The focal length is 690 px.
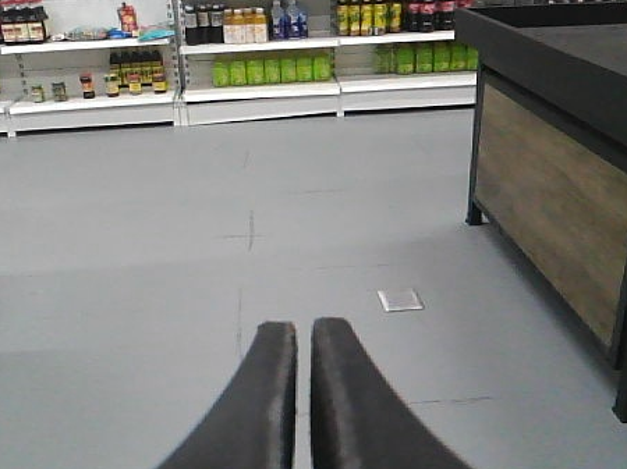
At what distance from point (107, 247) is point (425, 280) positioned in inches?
44.00

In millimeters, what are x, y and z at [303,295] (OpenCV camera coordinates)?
(-32, 184, 2083)

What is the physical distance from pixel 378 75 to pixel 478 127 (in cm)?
191.3

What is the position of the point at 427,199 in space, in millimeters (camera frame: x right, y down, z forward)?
(450, -139, 2752)

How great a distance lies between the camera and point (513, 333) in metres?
1.854

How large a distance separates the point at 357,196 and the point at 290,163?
1.757 feet

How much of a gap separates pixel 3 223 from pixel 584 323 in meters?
2.120

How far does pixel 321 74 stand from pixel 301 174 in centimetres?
118.3

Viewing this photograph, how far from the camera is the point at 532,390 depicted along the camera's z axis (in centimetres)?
164.1

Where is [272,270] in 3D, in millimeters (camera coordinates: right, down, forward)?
(-134, 118, 2239)

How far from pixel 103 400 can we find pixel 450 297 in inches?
39.35

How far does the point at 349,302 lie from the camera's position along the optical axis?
203.1 centimetres

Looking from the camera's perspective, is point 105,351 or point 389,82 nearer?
point 105,351

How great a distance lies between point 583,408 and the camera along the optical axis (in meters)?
1.571

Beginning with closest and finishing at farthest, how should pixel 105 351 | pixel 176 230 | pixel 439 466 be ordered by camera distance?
pixel 439 466 → pixel 105 351 → pixel 176 230

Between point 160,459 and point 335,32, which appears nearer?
point 160,459

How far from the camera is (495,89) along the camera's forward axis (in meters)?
2.123

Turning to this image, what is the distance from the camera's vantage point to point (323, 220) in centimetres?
260.1

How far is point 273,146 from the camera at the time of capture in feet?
11.343

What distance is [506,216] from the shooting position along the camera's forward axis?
2132 millimetres

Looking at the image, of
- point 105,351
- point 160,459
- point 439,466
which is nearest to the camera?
point 439,466

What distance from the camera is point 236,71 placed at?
156.47 inches

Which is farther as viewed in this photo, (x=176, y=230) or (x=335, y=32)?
(x=335, y=32)
